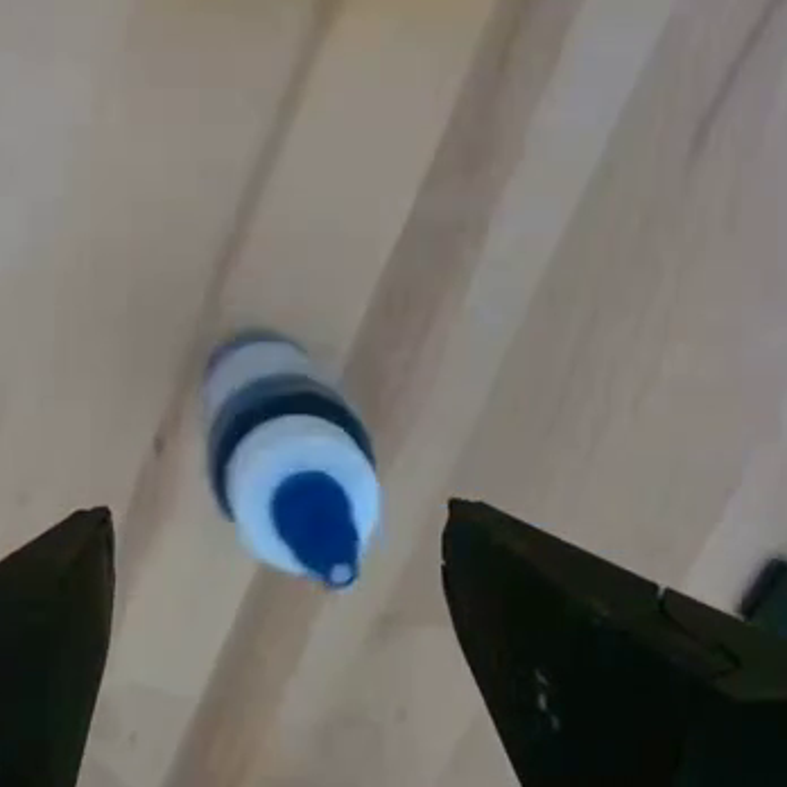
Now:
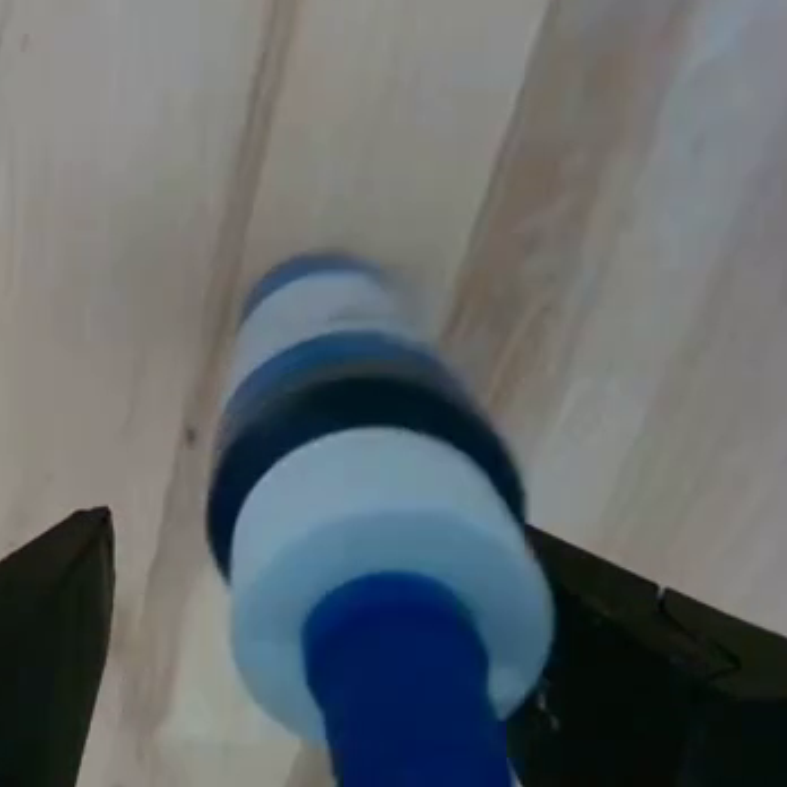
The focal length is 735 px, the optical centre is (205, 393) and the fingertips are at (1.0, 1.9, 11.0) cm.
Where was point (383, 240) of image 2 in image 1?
[305, 323]
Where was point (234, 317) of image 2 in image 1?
[201, 362]
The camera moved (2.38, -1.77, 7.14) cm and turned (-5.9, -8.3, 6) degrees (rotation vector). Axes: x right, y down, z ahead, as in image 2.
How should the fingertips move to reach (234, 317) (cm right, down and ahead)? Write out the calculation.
In image 1: (201, 362)
Lens distortion: small
Without the rotation = (201, 362) rotated by (5.9, 8.3, -6) degrees = (301, 280)
Parallax in x = 301 - 234 = 67 px
Pixels from centre = 301 - 205 = 96 px
Depth = (focal length * move right - pixels from centre * move ahead) / parallax = (735 * 2.38 - 96 * 7.14) / 67 = (1749.3 - 685.44) / 67 = 1063.86 / 67 = 15.9 cm
Right of the camera = (x - centre x) * depth / focal length = (234 - 205) * 15.9 / 735 = 0.6 cm
Down from the camera = (y - centre y) * depth / focal length = (317 - 393) * 15.9 / 735 = -1.6 cm
From the fingertips = (right, down, depth) - fingertips = (0.6, -1.6, 15.9) - (1.0, 1.9, 11.0) = (-0.4, -3.5, 4.9) cm
Would the fingertips close on that exact spot? no
